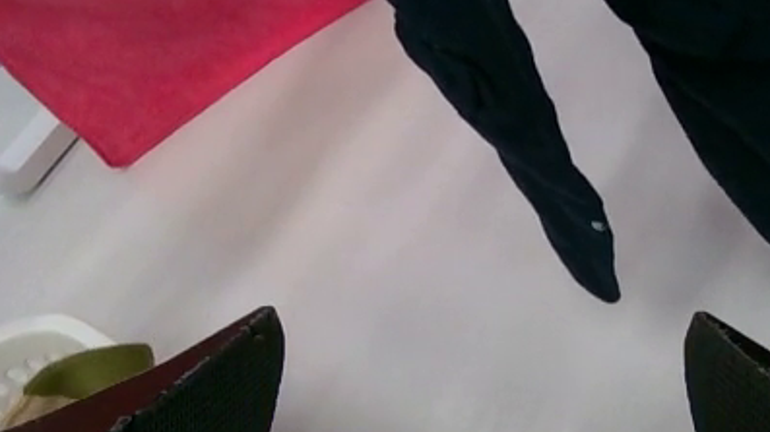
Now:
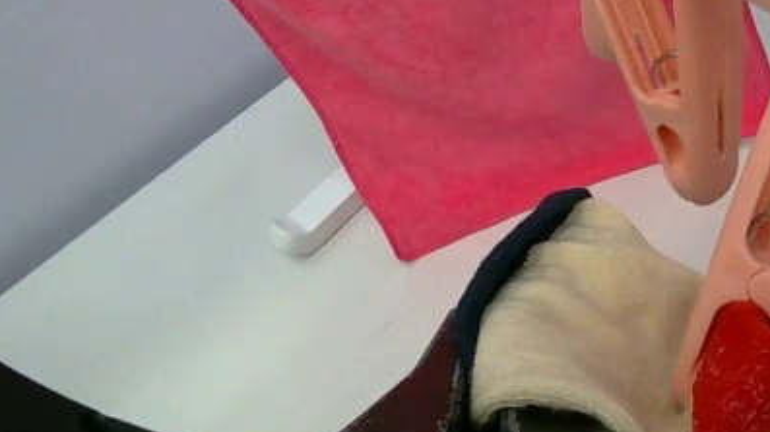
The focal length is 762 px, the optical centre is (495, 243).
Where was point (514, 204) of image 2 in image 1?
[214, 91]
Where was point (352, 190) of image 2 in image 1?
[68, 120]
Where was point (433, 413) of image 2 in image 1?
on the gripper
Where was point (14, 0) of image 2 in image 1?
out of view
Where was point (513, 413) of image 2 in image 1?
on the gripper
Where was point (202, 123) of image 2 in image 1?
out of view
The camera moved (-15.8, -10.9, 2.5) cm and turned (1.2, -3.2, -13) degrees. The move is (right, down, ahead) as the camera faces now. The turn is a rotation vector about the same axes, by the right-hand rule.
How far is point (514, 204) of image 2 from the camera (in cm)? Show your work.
In image 1: (214, 91)
Lens distortion: small
Corrected for the turn = (214, 91) rotated by (-1.2, 3.2, 13) degrees = (301, 57)
Disparity in x = 301 - 514 = -213 px
Pixels from centre = 301 - 495 = -194 px
Depth = (focal length · move right - pixels from centre · move ahead) / disparity = (762 · (-15.8) - (-194) · 2.5) / (-213) = (-12039.6 - (-485)) / (-213) = -11554.6 / (-213) = 54.2 cm
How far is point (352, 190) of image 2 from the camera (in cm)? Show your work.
In image 1: (68, 120)
Lens distortion: small
Corrected for the turn = (68, 120) rotated by (-1.2, 3.2, 13) degrees = (159, 54)
Disparity in x = 159 - 352 = -193 px
Pixels from centre = 159 - 495 = -336 px
Depth = (focal length · move right - pixels from centre · move ahead) / disparity = (762 · (-15.8) - (-336) · 2.5) / (-193) = (-12039.6 - (-840)) / (-193) = -11199.6 / (-193) = 58.0 cm
